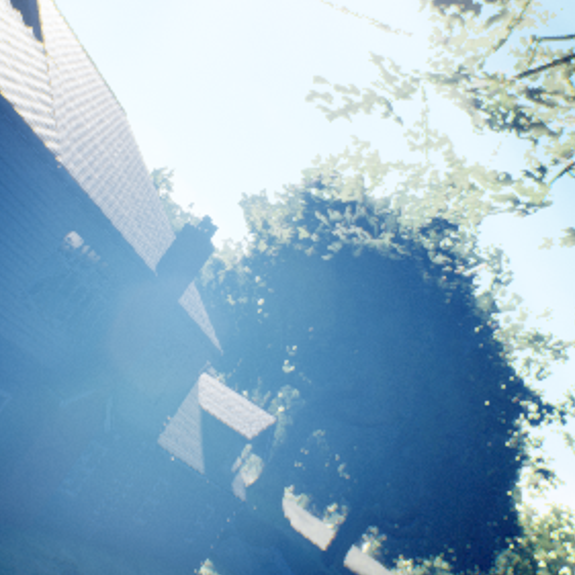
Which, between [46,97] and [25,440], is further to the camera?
[25,440]

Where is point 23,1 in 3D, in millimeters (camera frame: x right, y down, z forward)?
(-7145, -7785, 16337)

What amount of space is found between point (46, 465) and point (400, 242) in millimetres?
38097

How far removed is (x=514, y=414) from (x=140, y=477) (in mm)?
30397

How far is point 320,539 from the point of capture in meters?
77.4

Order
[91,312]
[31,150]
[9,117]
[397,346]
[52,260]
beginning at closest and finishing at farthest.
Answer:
[9,117] < [31,150] < [52,260] < [91,312] < [397,346]

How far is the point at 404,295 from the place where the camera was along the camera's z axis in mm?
47209

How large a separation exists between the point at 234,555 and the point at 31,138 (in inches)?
1271

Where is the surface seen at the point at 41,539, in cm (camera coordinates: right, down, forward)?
(-623, 629, 1646)

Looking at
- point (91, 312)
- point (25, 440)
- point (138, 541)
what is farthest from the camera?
point (91, 312)

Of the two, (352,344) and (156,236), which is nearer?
(156,236)

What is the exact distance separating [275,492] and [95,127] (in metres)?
46.1

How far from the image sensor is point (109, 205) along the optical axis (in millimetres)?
14898

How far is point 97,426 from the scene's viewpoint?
55.8ft

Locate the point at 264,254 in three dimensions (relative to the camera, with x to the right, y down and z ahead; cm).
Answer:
(-217, -305, 5794)

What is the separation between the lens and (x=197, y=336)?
20431mm

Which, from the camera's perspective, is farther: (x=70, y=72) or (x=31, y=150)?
(x=70, y=72)

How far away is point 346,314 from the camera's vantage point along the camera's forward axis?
49447 mm

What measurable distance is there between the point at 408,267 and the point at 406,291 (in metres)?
4.86

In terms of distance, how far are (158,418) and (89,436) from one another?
402 centimetres

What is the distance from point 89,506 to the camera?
19481mm

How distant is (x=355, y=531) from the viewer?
231 ft

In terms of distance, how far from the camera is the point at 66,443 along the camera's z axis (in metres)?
16.2
